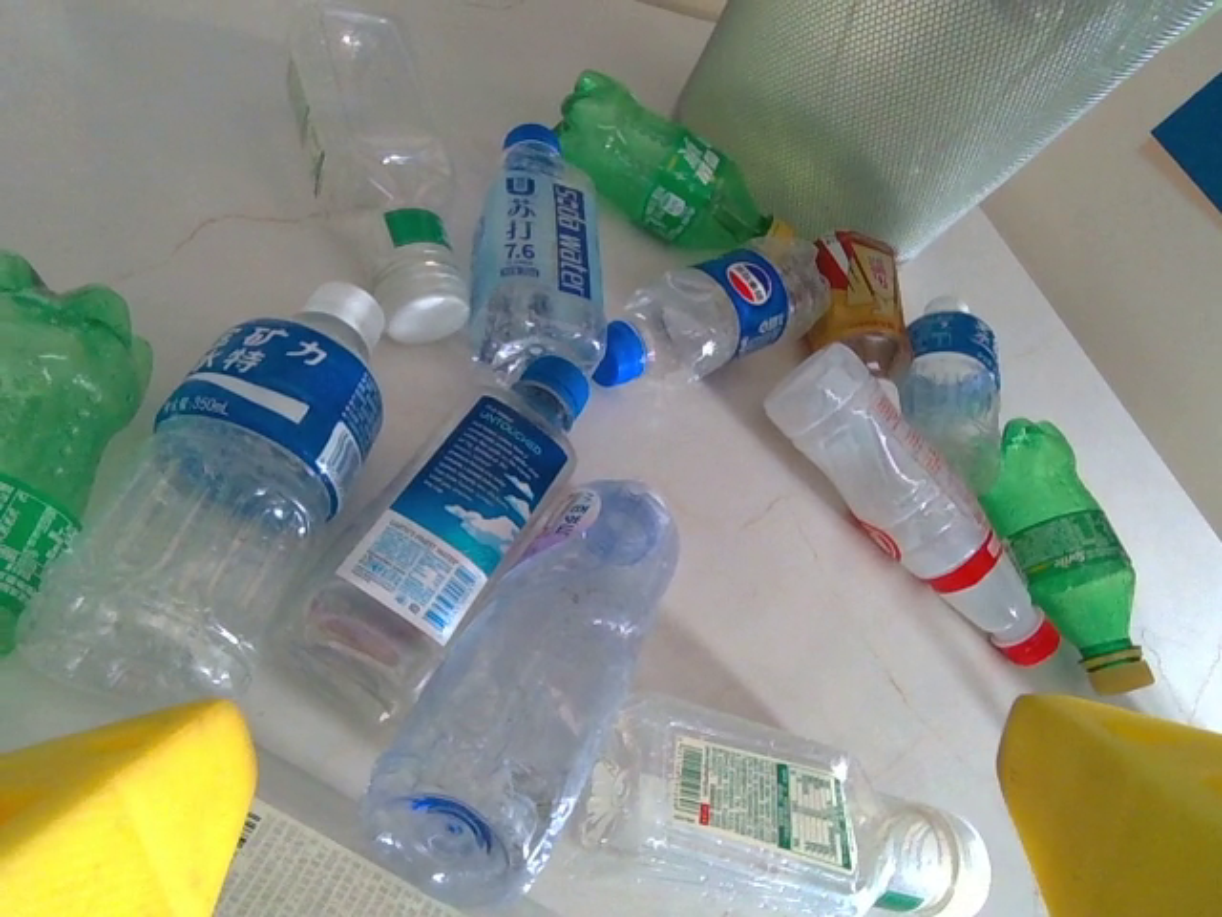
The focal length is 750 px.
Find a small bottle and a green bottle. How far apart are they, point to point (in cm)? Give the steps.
Small bottle: pixel (711, 314), depth ≈ 37.8 cm
Green bottle: pixel (1075, 564), depth ≈ 41.3 cm
Difference across the image ≈ 24.6 cm
Depth difference = 41.3 − 37.8 = 3.5 cm
Distance = √(difference across the image² + depth difference²) = √(24.6² + 3.5²) = 24.8 cm
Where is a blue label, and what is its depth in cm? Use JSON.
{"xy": [273, 377], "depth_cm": 23.8}
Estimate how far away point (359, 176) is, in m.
0.33
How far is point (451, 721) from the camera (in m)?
0.19
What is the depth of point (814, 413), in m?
0.38
